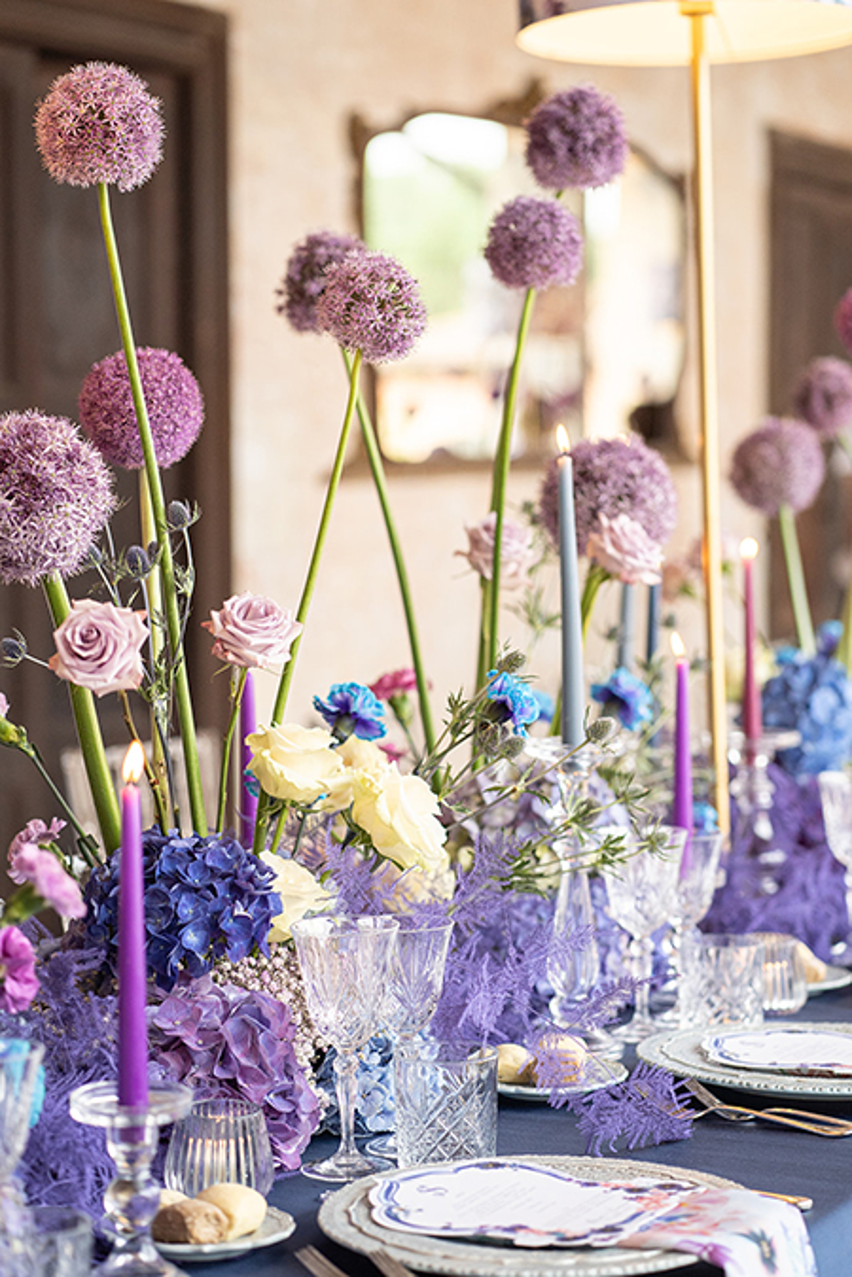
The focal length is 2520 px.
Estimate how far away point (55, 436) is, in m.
1.863
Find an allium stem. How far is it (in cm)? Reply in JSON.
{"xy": [161, 523], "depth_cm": 199.3}
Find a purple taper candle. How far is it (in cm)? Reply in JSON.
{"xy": [133, 937], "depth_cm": 163.1}
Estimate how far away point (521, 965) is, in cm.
208.1
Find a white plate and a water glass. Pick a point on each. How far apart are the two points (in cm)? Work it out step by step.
White plate: pixel (231, 1247), depth ≈ 169.7 cm
Water glass: pixel (445, 1103), depth ≈ 184.3 cm
Gap across the image ≈ 16.2 cm
Depth gap = 184.3 − 169.7 = 14.6 cm
Straight-line distance = √(gap across the image² + depth gap²) = √(16.2² + 14.6²) = 21.8 cm
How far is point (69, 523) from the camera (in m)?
1.861
